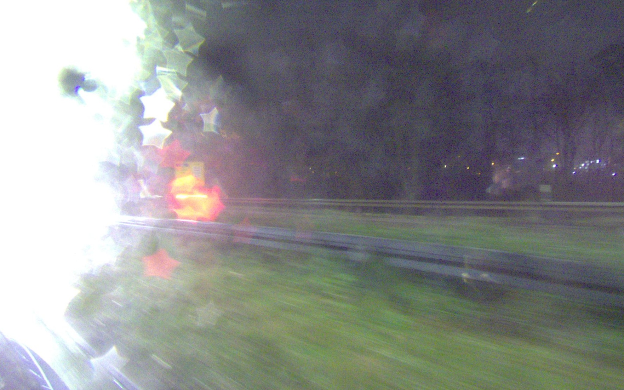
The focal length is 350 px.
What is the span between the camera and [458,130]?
17.5 m

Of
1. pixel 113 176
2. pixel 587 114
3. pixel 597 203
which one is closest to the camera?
pixel 597 203

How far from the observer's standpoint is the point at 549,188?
15.0 metres

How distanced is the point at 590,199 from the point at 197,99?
16.1m

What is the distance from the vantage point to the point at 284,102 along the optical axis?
203 centimetres

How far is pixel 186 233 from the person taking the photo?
670cm

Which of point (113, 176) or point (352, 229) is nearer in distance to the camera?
point (352, 229)

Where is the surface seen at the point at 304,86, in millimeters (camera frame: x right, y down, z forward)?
(-49, -664, 2216)

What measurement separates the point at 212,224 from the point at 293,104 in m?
4.38

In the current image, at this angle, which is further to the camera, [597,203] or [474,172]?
[474,172]

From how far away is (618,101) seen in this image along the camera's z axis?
3020 centimetres

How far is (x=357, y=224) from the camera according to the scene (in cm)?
460

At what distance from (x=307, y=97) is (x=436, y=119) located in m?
15.7

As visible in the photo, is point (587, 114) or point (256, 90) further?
point (587, 114)

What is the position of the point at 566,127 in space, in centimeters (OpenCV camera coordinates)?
(3157, -808, 4319)

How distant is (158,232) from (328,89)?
273 inches

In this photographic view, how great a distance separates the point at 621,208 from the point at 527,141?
22.2 metres

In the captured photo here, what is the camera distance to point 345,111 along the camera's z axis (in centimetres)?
228

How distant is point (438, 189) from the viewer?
70.4ft

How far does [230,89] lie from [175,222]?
5.46m

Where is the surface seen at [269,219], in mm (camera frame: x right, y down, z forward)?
(-695, 381, 5749)

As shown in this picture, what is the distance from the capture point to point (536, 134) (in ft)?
104

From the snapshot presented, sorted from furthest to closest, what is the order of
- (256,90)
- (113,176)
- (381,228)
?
1. (113,176)
2. (381,228)
3. (256,90)
